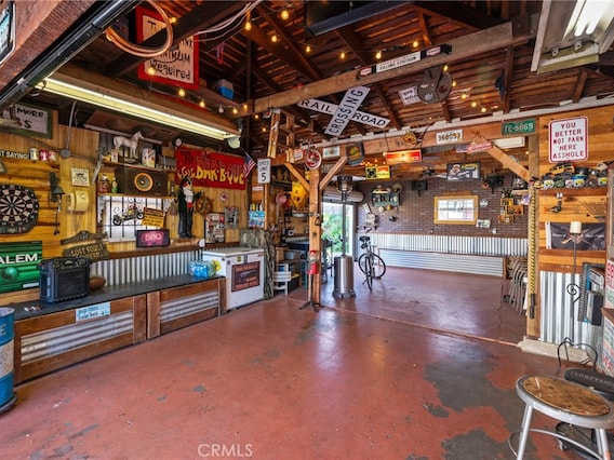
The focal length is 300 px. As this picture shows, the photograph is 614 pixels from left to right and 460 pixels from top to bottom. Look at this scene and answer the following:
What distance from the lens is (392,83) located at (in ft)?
15.9

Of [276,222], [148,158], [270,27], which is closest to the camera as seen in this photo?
[270,27]

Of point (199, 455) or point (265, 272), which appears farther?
point (265, 272)

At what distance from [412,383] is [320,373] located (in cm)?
95

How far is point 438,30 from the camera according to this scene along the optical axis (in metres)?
3.77

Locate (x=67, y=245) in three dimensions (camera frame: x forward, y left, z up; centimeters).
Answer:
(386, 315, -21)

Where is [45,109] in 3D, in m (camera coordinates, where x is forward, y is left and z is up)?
(3.63, 3.24, 1.50)

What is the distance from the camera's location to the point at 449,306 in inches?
234

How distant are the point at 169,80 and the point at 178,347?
324 centimetres

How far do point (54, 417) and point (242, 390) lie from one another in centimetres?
155

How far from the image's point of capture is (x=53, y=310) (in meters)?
3.14

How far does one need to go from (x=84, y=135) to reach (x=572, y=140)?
6271mm

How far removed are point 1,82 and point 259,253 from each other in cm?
441

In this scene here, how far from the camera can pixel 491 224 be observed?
9556mm

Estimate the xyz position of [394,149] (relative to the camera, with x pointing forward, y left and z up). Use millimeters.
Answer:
(5358, -1553, 1442)

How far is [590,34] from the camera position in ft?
6.37

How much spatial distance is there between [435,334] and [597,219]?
2.41m

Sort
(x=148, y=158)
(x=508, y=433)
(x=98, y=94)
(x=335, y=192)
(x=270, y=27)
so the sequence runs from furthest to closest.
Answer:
(x=335, y=192) > (x=148, y=158) > (x=270, y=27) > (x=98, y=94) > (x=508, y=433)

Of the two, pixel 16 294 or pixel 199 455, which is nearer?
pixel 199 455

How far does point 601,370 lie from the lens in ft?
10.2

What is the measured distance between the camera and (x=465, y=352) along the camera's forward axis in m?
3.84

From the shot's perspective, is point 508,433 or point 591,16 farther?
point 508,433

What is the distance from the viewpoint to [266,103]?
4836 mm
